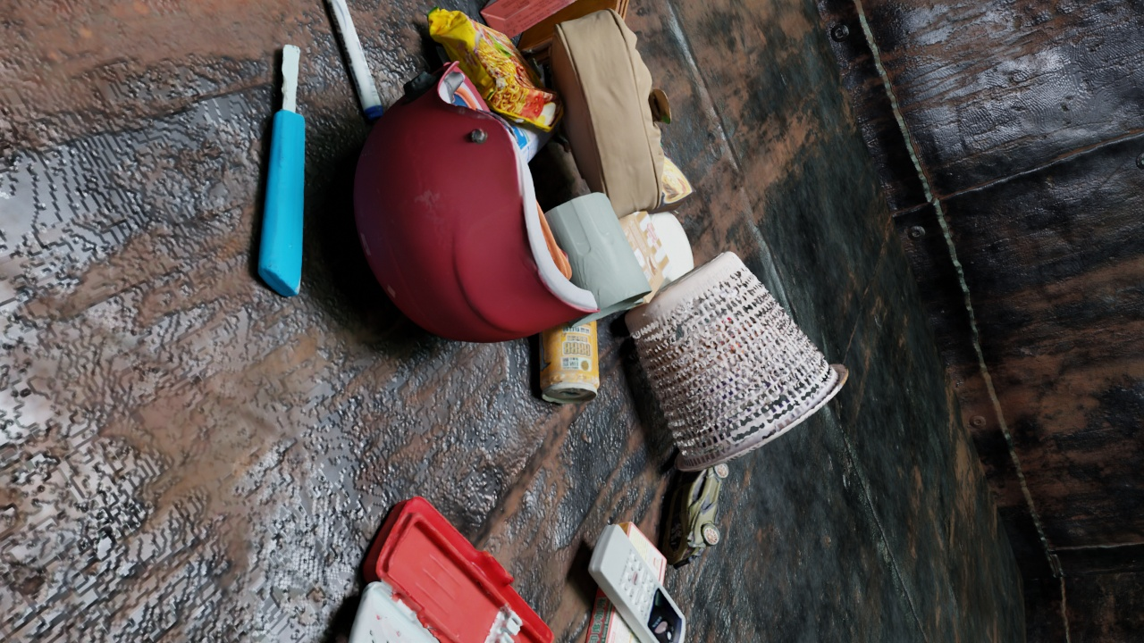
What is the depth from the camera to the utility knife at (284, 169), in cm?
60.2
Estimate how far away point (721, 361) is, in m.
1.08
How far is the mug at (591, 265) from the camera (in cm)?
78.4
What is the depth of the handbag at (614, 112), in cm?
83.7
